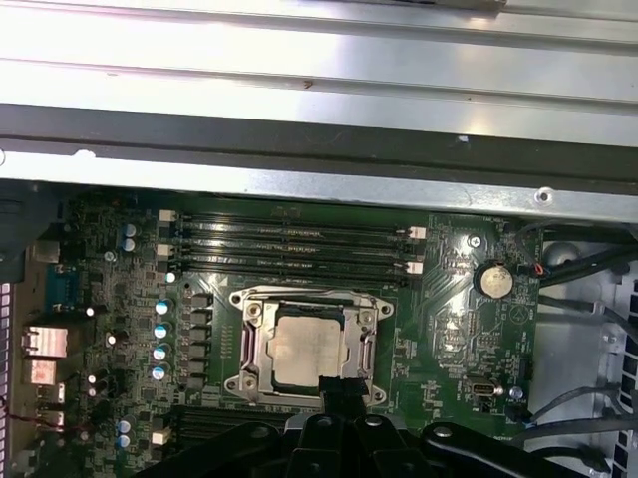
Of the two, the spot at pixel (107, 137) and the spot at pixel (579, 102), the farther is the spot at pixel (579, 102).
